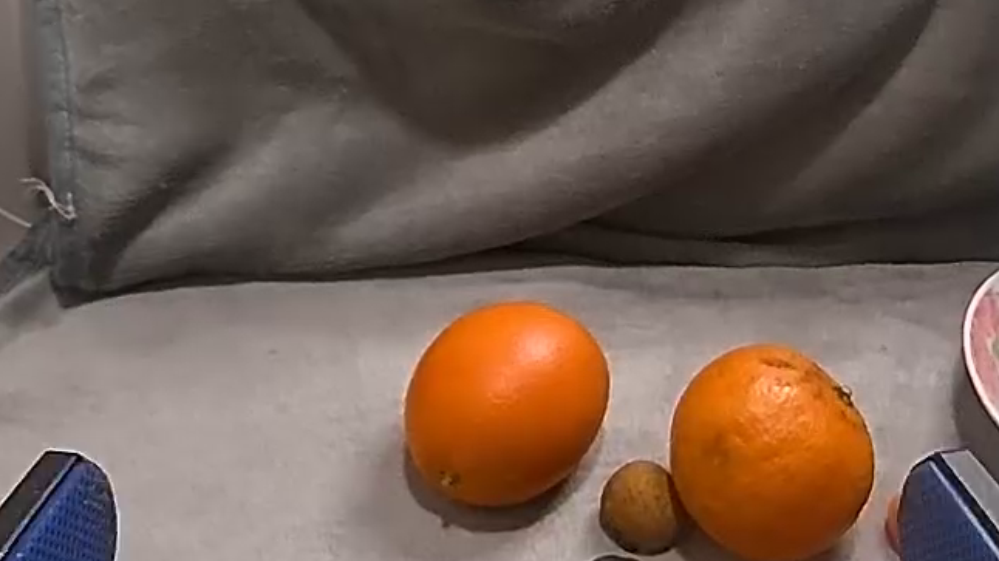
Is the smooth orange near (x=508, y=401) too wide to fit between gripper fingers that open to 10 centimeters? (yes/no)
=> No.
Judging by the image, which way, down or up, should the small brown fruit near (x=639, y=501) go to reach the smooth orange near (x=508, y=401)?
=> Up.
How far should the rougher-skinned orange near (x=770, y=452) move left/right, up/down and forward/back, in the camera's frame, to reach where the smooth orange near (x=508, y=401) is? Answer in centimetres.
=> Left: 7.8 centimeters, up: 1.1 centimeters, forward: 2.9 centimeters.
